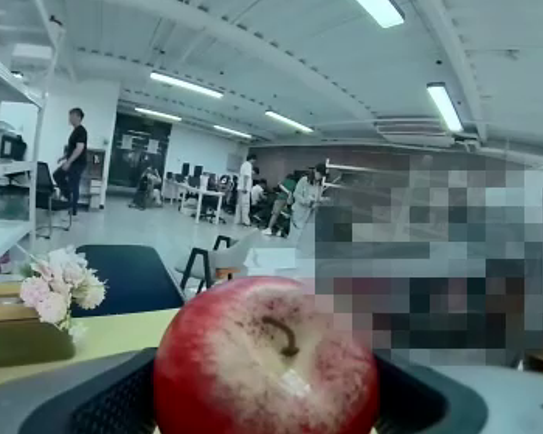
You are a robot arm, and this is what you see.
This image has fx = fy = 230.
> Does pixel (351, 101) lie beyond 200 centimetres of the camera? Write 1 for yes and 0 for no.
1
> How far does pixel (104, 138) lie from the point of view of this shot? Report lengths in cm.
I'd estimate 435.0 centimetres.
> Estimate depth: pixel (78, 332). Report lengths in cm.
Pixel (78, 332) sits about 34.7 centimetres away.
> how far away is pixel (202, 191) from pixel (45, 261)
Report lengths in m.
Estimated: 4.791 metres.
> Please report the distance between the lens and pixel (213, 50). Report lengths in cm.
The camera is 299.0 centimetres from pixel (213, 50).
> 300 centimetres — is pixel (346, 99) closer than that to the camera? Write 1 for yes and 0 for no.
0
